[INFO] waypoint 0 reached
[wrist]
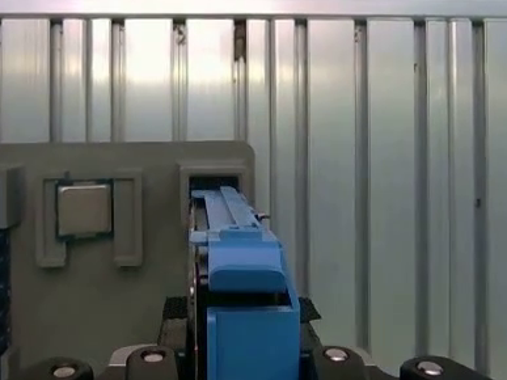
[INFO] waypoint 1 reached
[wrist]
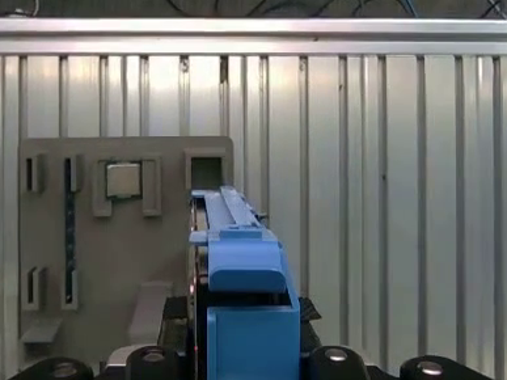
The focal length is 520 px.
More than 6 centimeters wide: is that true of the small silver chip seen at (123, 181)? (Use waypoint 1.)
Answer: No
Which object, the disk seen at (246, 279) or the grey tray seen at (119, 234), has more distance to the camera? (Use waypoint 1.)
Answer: Probably the grey tray.
